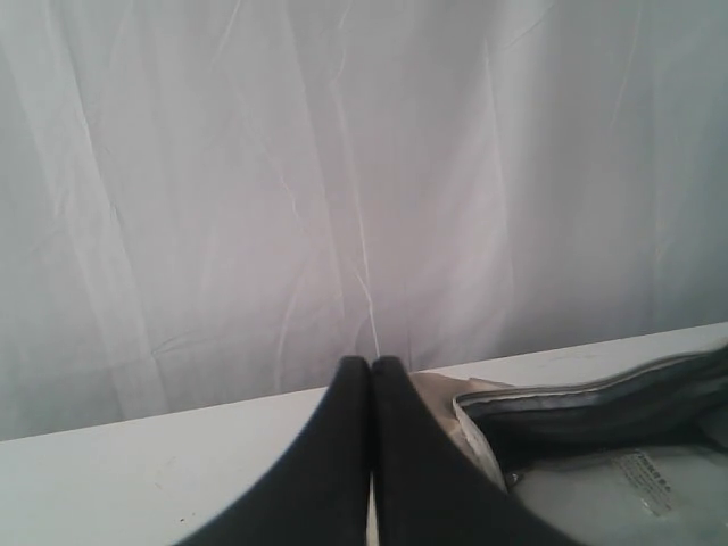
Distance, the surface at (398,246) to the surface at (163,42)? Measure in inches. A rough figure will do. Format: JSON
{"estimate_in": 16}

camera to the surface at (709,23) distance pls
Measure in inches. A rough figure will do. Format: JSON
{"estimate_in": 32}

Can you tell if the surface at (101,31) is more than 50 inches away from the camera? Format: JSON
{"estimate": false}

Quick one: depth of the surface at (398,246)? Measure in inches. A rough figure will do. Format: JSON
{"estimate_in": 32}

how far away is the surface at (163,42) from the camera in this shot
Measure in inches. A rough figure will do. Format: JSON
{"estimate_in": 27}

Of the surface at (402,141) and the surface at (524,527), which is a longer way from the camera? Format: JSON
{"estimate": "surface at (402,141)"}

